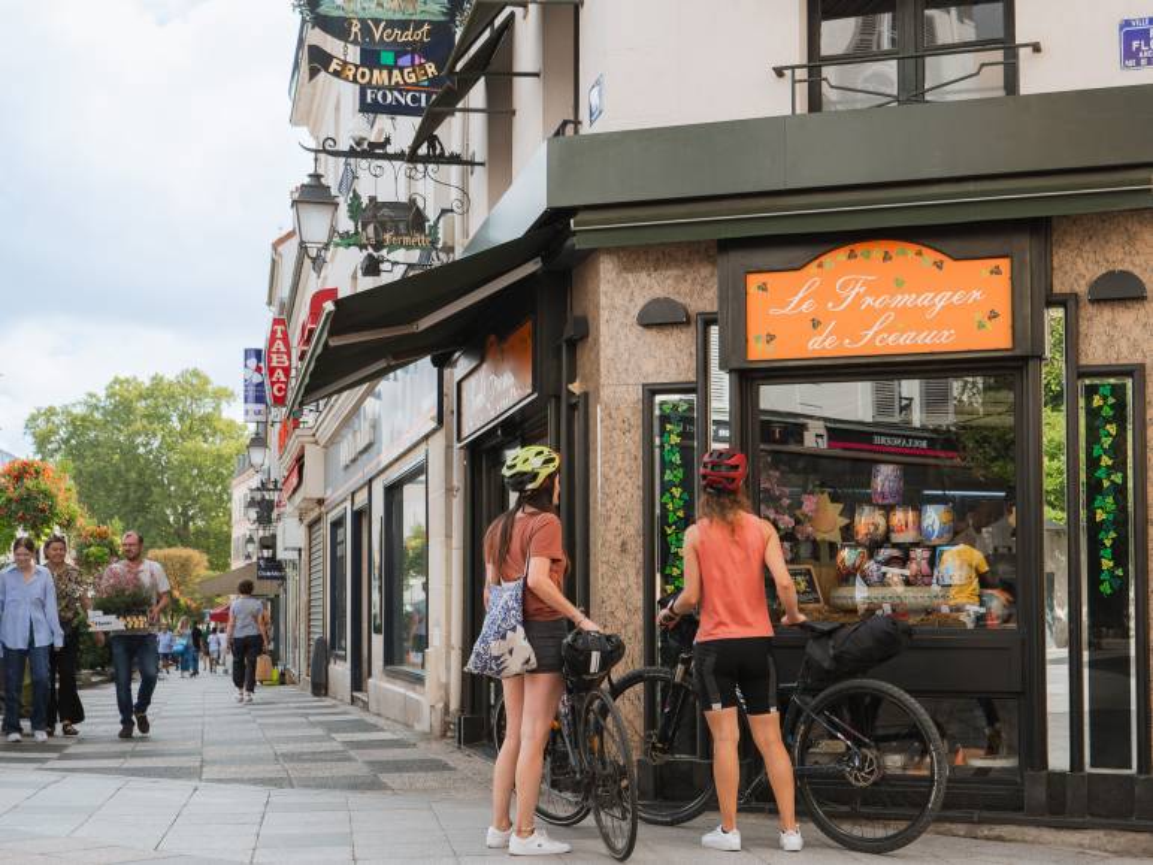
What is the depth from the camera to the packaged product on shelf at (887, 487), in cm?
877.3
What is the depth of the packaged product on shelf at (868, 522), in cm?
880.5
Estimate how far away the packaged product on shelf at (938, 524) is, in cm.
868.0
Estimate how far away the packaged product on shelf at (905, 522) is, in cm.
875.0
